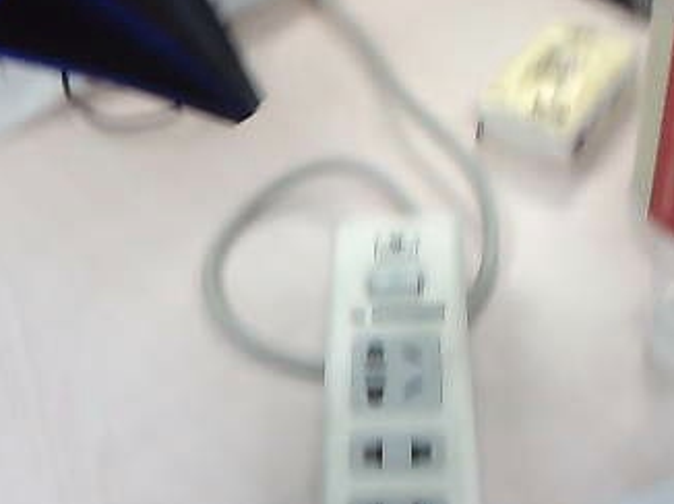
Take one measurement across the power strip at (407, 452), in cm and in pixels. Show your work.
Real size ≈ 5.3 cm
Edges: (325, 457), (474, 448)
Size in pixels = √((474 − 325)² + (457 − 448)²) = 149 px
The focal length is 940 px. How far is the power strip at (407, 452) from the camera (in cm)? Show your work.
Depth = focal length × real size / size in pixels = 940 × 5.3 / 149 = 33.4 cm
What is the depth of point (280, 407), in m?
0.397
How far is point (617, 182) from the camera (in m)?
0.459
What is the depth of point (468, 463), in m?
0.331
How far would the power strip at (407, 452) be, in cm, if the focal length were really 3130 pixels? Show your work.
Depth = focal length × real size / size in pixels = 3130 × 5.3 / 149 = 111.3 cm
